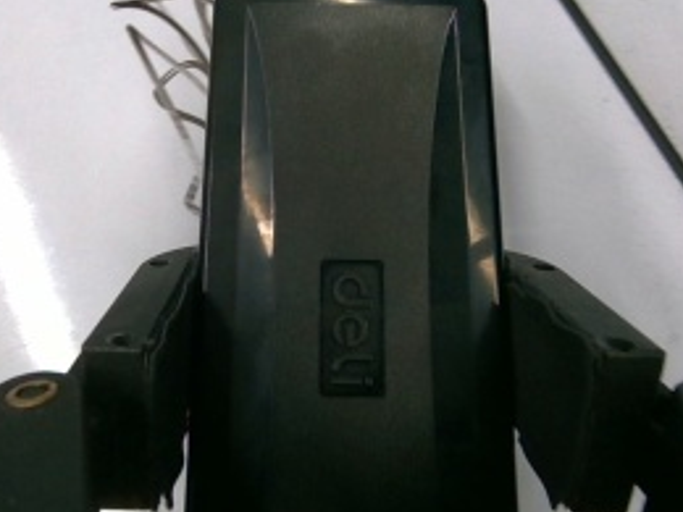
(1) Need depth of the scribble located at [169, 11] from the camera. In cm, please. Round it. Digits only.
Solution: 13
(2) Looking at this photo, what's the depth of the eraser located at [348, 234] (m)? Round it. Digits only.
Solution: 0.08
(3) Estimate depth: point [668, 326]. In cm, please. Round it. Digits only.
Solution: 12
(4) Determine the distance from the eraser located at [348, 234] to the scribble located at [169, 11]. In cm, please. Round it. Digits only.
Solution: 8
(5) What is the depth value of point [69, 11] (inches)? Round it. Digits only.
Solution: 5
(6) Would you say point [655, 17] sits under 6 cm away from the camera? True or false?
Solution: false
